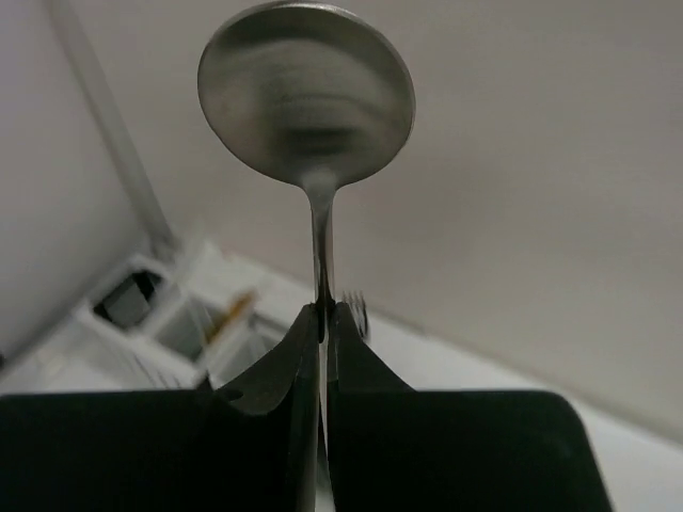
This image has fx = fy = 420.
Q: Q: distance between the silver spoon @ (307, 101) and the spot at (130, 43)? In mm, please.
A: 520 millimeters
Q: Report the point-to-point distance between the spot at (408, 62) and the spot at (540, 152). In mm, please.
A: 137 millimeters
Q: Tell me how far into the scene the silver spoon @ (307, 101) sits, measured from the camera. In mm, please.
A: 117 millimeters
